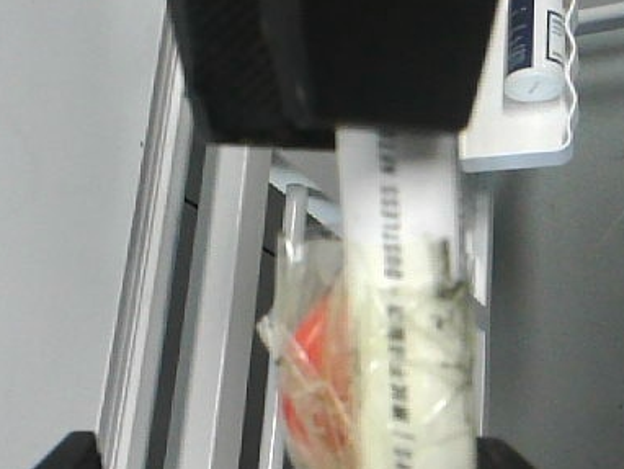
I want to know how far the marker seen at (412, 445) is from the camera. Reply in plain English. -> About 9.8 cm from the camera.
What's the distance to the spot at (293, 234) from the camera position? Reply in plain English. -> The spot at (293, 234) sits about 34.5 cm away.
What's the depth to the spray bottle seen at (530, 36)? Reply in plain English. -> Roughly 57.4 cm.
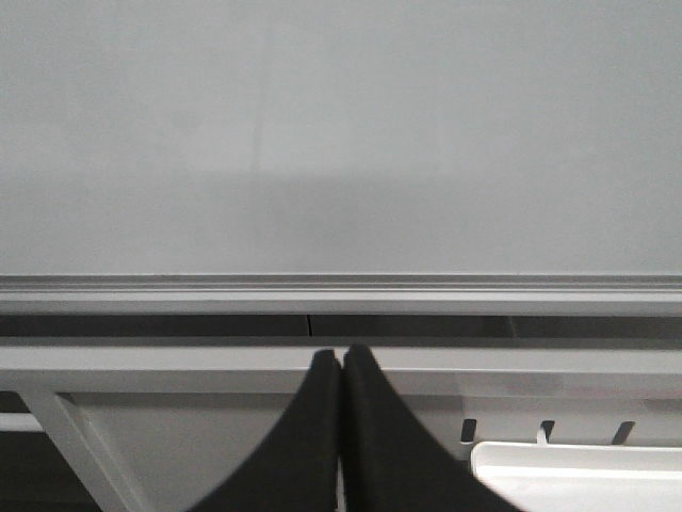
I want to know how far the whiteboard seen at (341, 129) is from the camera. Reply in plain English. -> About 26.3 cm from the camera.
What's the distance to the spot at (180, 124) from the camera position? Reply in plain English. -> The spot at (180, 124) sits about 26.1 cm away.
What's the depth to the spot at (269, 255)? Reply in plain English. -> Roughly 29.1 cm.
